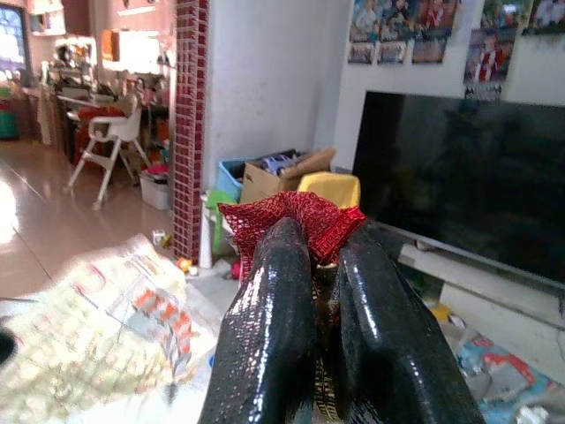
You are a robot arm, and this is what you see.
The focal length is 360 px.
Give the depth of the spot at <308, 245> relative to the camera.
Depth: 8.6 centimetres.
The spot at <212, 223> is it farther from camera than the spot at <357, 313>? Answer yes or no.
yes
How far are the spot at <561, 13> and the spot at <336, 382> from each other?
Straight line: 172.3 centimetres.
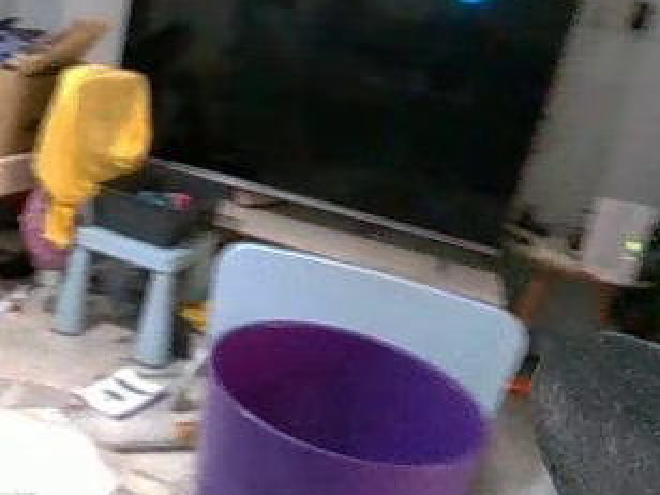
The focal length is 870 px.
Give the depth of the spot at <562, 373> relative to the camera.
Depth: 10.1 centimetres.
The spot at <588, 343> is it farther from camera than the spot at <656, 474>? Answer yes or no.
yes
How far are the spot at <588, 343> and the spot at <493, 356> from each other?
Straight line: 94.3 centimetres.
